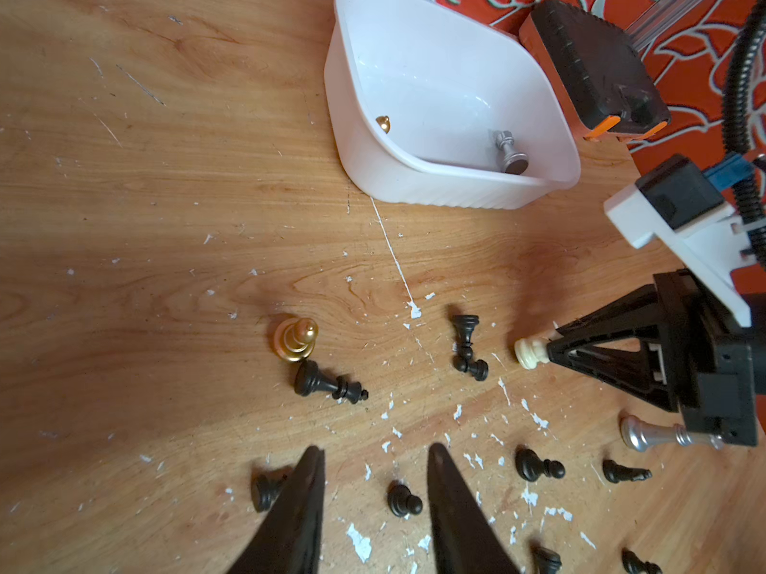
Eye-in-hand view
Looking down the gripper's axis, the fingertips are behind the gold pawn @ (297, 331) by 7.7 centimetres.
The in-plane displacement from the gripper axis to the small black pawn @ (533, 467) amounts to 11.9 centimetres to the right and 14.1 centimetres down.
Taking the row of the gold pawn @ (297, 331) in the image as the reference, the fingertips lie below it.
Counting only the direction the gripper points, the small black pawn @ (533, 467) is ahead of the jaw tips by 9.3 centimetres.
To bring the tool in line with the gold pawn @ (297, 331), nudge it left.
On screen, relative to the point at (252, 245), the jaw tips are lower.
